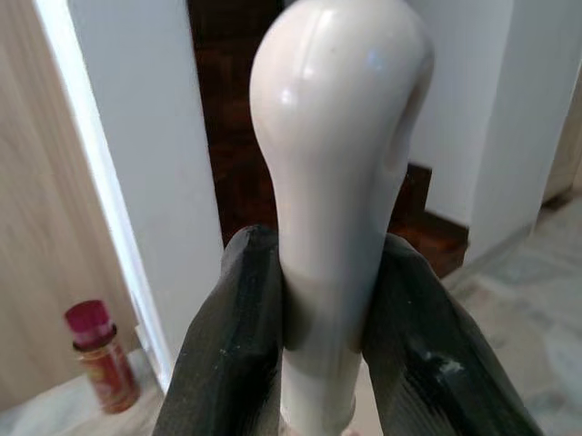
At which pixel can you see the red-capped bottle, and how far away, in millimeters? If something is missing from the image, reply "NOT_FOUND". (98, 355), 851 millimetres
